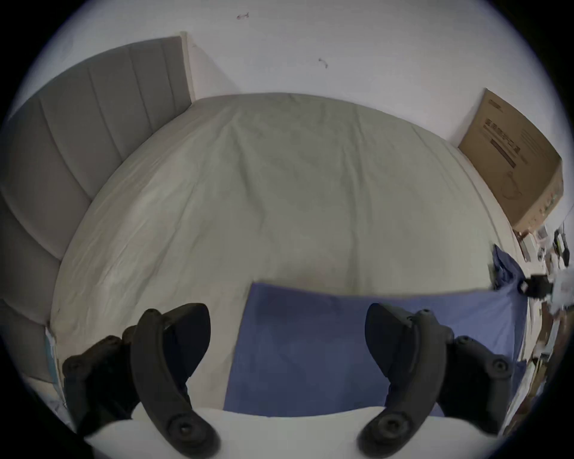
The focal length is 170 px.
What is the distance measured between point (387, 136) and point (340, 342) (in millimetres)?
502

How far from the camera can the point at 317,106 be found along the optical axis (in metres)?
0.46

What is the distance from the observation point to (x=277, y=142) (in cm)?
29.6

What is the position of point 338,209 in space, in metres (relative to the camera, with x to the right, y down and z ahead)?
(0.066, -0.027, 0.211)

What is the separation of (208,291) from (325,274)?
11.6 cm

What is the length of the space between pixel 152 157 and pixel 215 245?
0.30 metres

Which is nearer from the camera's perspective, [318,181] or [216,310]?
[216,310]

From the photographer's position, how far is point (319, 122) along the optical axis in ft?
1.22

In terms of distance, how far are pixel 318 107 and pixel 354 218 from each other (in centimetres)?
45.9

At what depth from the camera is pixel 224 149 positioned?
0.918 ft

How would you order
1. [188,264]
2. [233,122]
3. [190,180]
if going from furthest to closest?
[233,122], [190,180], [188,264]

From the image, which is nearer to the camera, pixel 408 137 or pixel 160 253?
pixel 160 253

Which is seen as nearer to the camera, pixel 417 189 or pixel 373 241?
pixel 373 241

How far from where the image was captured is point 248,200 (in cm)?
21.1

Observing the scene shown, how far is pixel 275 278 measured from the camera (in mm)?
159

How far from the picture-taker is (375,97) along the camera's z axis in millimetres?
537

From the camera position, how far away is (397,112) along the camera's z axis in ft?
1.86

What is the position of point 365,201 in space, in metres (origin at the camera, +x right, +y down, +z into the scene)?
(0.111, -0.041, 0.224)

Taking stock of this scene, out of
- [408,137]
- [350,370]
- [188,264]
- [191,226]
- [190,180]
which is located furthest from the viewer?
[408,137]

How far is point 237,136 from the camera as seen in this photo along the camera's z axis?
0.31 metres

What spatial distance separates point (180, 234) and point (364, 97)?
84.1 cm

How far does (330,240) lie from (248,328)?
0.408ft

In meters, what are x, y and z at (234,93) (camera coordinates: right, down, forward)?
(-0.233, -0.604, 0.571)
